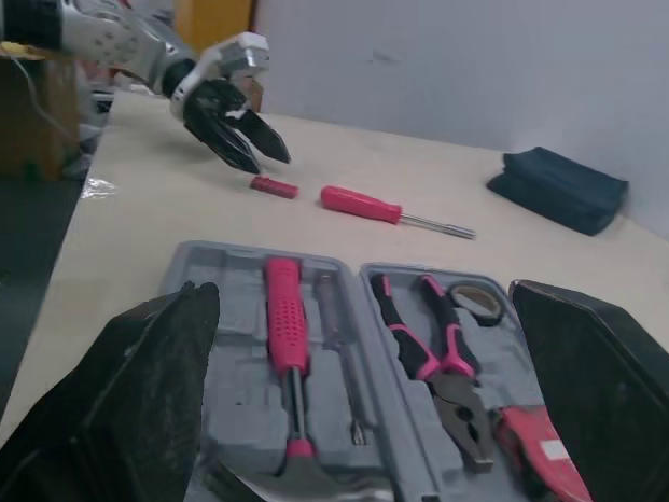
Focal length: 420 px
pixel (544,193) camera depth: 58 cm
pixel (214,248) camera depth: 29 cm
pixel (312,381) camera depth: 22 cm
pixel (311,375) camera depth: 23 cm
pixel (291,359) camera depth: 23 cm
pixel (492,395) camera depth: 24 cm
